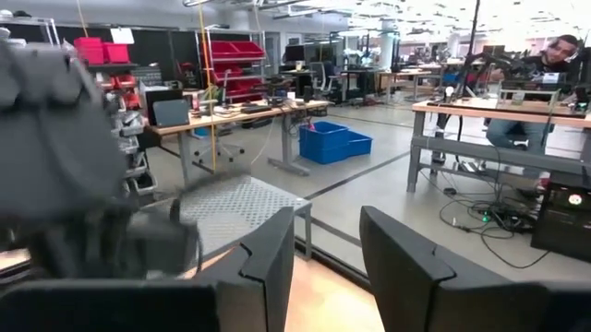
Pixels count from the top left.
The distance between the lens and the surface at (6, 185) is 0.142 meters.
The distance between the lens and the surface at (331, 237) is 2.105 meters.
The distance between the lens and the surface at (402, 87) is 5.507 meters.
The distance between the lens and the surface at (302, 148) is 3.594 meters.
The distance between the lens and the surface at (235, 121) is 2.520 meters.
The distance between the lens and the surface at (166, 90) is 2.199 meters.
